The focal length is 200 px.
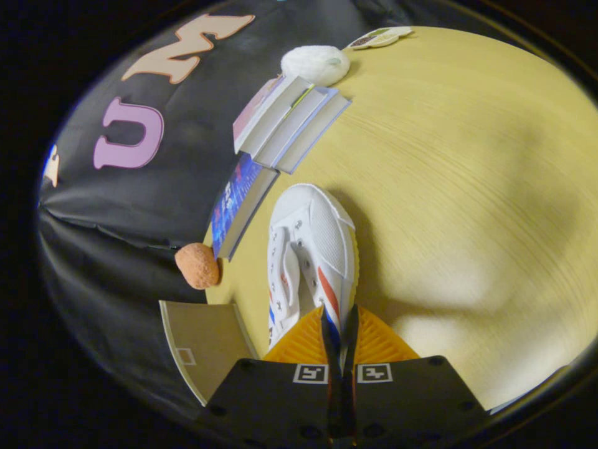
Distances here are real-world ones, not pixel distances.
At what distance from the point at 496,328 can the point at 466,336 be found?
2.7cm

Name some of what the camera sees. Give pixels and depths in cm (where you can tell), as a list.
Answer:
- orange ball (199, 264): 47.6 cm
- white shoe (310, 249)
- storage box (202, 343): 27.1 cm
- yellow table (487, 187): 10.6 cm
- white ball (316, 63)

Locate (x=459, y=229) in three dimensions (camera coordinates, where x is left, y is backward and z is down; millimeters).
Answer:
(-121, -121, 3)

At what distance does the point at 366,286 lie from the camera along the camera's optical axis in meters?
0.179

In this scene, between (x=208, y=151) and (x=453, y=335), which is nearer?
(x=453, y=335)

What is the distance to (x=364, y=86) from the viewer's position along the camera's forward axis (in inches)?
9.53

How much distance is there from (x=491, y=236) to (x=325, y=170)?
0.213m

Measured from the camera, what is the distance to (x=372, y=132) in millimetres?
212

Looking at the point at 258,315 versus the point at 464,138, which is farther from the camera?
the point at 258,315

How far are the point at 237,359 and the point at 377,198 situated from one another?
0.375 metres

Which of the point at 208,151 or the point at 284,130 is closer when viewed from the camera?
the point at 284,130

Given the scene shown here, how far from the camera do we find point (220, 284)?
1.674ft

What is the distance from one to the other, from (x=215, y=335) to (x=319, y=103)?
473 millimetres

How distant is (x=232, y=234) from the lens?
1.369 ft

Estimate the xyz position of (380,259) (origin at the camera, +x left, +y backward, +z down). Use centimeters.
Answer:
(-7.4, -17.4, 3.7)

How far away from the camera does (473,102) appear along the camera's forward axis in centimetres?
11.1

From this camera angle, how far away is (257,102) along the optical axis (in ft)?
1.092

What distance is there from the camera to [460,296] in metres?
0.109
